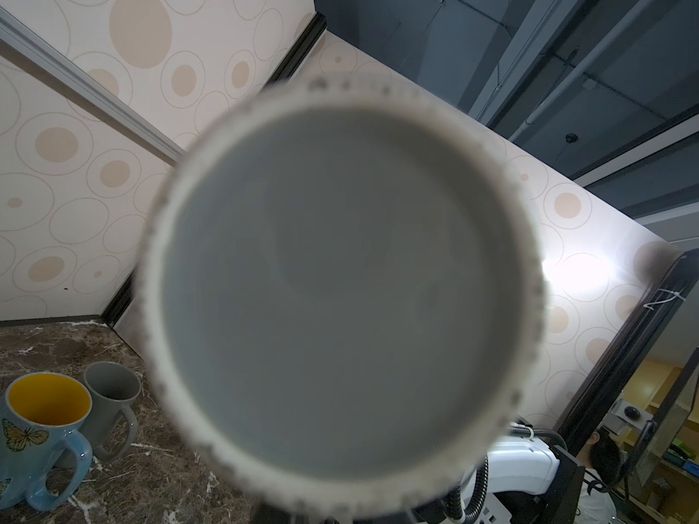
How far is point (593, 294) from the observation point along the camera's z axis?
2.326ft

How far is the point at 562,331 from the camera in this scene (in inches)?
27.77

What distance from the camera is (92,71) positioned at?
0.425 metres

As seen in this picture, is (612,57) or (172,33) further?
(612,57)

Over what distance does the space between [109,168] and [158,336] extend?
2.136 ft

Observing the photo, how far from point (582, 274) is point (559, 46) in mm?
2617

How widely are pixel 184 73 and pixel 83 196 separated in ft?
0.971

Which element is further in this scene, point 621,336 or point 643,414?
point 621,336

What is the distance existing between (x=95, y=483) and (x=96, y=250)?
0.437 meters

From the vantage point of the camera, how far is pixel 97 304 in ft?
2.282

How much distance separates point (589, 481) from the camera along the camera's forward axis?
0.530 meters

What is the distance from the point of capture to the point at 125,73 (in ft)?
1.532

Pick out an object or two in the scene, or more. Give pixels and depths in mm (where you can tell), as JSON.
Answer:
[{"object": "butterfly mug", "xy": [25, 436], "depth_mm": 290}, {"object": "grey mug", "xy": [112, 398]}]

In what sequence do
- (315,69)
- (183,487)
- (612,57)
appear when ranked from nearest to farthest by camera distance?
(183,487) → (315,69) → (612,57)

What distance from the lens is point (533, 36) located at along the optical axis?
2192mm

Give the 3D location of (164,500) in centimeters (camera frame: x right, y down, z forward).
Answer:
(-29.3, 35.1, 44.0)

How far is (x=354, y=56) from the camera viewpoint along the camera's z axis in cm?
80.9

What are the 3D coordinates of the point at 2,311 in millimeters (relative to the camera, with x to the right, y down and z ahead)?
(-662, 88, 508)
